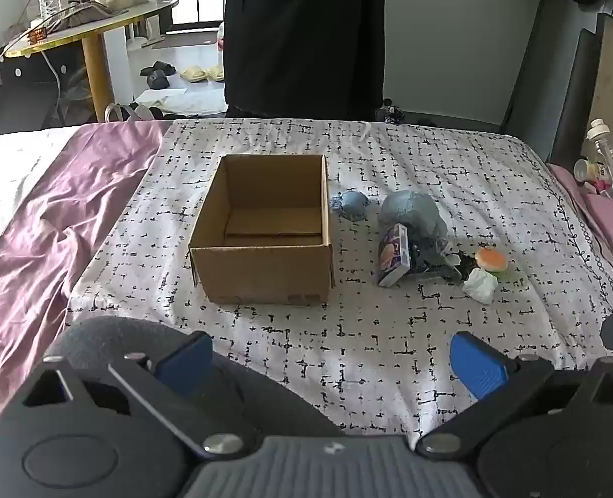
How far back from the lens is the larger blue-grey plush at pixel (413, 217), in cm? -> 49.8 centimeters
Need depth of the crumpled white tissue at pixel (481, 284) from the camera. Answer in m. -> 0.455 meters
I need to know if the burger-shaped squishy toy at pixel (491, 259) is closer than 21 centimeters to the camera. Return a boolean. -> False
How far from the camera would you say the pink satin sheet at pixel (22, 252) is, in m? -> 0.521 meters
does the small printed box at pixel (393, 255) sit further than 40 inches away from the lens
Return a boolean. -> False
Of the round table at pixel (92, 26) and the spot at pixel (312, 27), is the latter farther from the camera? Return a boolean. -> True
